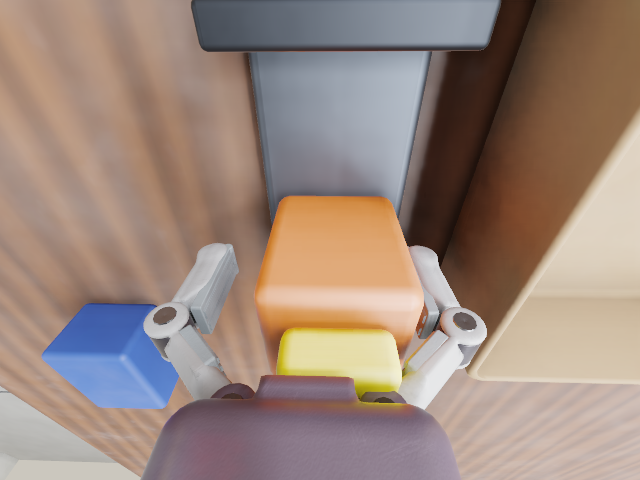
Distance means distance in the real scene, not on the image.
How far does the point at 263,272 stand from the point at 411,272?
43mm

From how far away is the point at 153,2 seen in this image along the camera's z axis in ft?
0.29

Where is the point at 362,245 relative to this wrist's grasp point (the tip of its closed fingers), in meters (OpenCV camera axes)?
(0.015, -0.006, -0.032)

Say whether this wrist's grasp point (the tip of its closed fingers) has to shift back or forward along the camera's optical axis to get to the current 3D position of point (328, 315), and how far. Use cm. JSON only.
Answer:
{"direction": "back", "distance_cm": 4.5}

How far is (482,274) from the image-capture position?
0.368 ft

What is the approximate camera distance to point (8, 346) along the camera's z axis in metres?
0.22

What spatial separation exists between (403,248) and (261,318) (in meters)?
0.05

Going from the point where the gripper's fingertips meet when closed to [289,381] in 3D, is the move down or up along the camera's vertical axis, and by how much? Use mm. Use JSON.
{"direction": "down", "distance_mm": 24}

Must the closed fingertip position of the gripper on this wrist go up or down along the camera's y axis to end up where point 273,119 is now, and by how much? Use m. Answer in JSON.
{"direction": "up", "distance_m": 0.051}

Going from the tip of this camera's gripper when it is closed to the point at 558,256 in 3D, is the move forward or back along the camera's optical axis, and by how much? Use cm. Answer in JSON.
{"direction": "forward", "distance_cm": 2.6}

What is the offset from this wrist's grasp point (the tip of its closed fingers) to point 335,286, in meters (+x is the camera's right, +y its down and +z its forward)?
(0.005, 0.005, -0.045)

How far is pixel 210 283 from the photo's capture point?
0.10 metres

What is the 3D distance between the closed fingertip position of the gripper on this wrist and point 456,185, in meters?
0.07

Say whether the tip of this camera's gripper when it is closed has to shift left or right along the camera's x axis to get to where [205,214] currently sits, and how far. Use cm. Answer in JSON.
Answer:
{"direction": "left", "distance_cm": 5.7}

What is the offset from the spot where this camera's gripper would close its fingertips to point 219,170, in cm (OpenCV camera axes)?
(-4.4, -3.9, 0.5)

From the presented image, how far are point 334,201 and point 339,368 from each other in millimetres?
64

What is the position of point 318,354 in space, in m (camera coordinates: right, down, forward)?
(0.000, 0.029, 0.070)

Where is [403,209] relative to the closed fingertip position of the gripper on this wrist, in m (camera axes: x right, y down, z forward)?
(0.042, -0.022, 0.015)

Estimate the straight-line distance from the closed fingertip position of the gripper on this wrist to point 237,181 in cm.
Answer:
5.1

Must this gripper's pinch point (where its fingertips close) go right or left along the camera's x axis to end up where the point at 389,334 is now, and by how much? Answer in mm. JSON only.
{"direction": "right", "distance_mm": 20}
